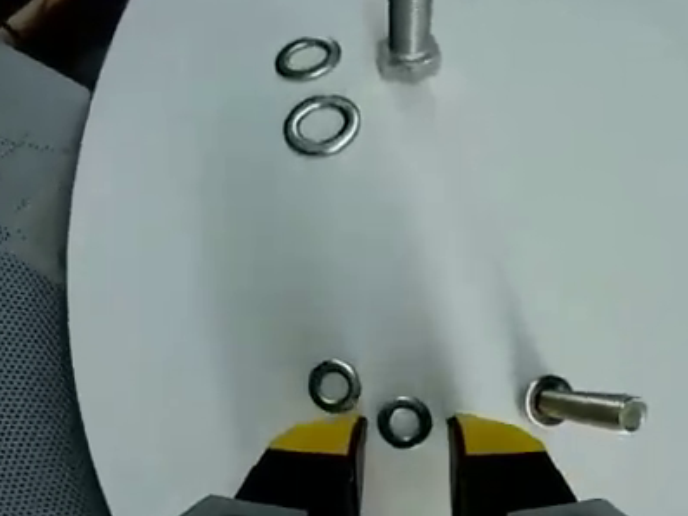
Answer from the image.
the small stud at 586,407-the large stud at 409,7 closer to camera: The small stud.
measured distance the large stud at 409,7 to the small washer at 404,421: 16.9 centimeters.
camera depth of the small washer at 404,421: 12.4 centimeters.
